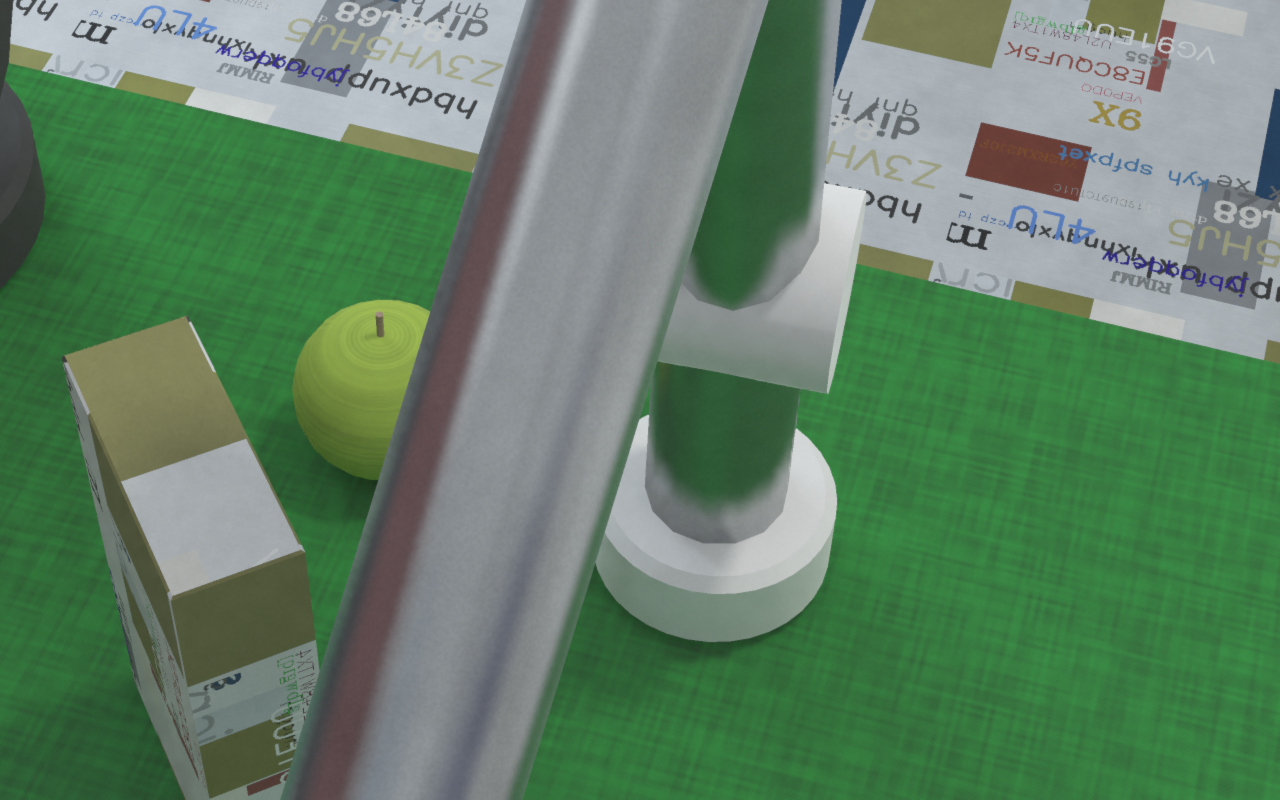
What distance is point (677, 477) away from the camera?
0.766 meters

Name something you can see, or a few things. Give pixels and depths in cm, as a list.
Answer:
- box [197, 562]: 62.0 cm

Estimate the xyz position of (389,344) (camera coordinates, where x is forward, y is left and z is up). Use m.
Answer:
(0.806, 0.082, 0.018)

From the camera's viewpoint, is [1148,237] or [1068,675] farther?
[1148,237]

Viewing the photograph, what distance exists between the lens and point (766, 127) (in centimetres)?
60.9

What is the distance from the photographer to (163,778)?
0.763 meters

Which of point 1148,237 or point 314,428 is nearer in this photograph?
point 314,428

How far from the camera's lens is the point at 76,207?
918 mm

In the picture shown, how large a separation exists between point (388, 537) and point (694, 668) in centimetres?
33.6

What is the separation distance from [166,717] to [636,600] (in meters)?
0.159

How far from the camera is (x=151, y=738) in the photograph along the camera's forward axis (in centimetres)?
77.2

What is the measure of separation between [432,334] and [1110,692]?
15.22 inches

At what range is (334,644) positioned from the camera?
0.480m

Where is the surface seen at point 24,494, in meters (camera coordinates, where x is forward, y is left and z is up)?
(0.832, 0.209, -0.032)

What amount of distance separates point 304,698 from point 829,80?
8.70 inches

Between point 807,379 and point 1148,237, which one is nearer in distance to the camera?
point 807,379

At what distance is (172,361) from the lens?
2.170ft

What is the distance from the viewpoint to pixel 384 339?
807 mm
